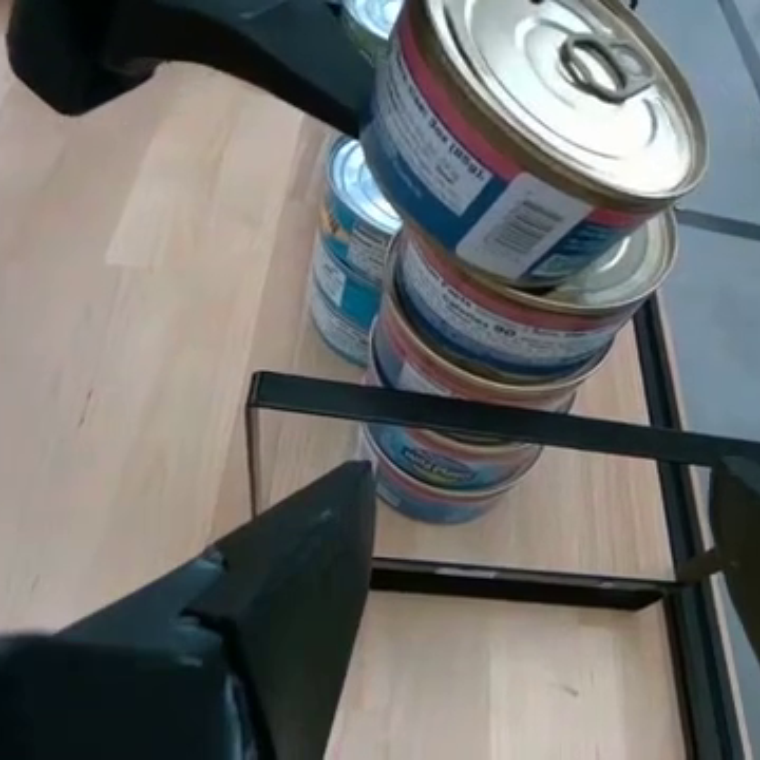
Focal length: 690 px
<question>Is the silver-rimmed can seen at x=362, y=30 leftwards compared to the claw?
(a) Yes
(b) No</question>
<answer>(a)</answer>
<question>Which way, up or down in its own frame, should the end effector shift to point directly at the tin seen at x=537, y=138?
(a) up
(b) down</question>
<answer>(a)</answer>
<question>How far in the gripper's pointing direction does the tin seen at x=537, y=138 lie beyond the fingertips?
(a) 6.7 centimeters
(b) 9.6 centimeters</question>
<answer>(a)</answer>
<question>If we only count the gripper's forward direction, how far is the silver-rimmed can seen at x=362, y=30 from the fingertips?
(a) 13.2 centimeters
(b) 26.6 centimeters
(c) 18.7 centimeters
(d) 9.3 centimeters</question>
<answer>(a)</answer>
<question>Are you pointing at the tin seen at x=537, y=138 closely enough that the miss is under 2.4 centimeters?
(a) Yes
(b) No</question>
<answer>(b)</answer>
